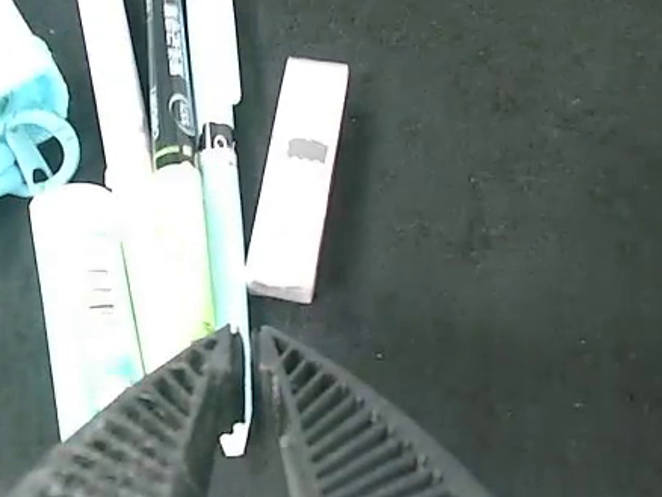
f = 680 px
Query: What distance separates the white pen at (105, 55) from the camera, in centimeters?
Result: Around 18 cm
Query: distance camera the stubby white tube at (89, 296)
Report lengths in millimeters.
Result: Around 157 mm
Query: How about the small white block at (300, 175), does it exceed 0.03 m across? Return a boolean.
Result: False
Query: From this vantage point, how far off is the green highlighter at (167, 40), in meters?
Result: Around 0.18 m
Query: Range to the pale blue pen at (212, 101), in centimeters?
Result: Around 18 cm
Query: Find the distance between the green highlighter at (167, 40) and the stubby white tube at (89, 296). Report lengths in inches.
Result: Around 3 in
